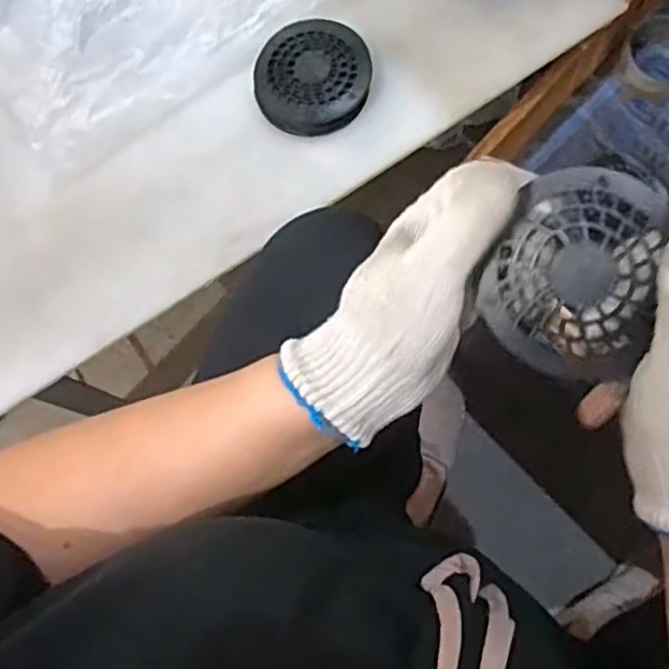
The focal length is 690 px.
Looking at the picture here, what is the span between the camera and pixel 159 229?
60.1 centimetres

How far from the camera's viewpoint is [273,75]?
588 mm

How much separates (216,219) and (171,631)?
0.383 metres

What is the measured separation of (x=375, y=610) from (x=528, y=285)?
0.157m

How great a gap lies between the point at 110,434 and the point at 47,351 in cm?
25.6

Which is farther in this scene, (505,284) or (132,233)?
(132,233)

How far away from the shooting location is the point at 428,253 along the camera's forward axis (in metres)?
0.304

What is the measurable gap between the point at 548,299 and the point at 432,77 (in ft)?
1.153

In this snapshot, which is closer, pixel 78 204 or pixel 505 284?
pixel 505 284

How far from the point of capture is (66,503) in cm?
35.1

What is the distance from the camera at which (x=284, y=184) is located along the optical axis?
0.591m

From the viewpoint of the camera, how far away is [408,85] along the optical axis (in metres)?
0.600

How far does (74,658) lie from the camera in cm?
25.9

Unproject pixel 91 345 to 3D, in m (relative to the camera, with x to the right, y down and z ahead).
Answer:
(-0.191, 0.002, 0.587)

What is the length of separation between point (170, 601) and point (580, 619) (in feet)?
2.069

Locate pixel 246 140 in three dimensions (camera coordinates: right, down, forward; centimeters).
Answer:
(-7.5, -17.6, 59.9)

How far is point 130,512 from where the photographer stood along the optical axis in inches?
13.89

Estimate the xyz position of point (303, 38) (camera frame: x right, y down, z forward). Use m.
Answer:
(-0.027, -0.269, 0.590)

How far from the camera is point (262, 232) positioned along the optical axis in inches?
23.01
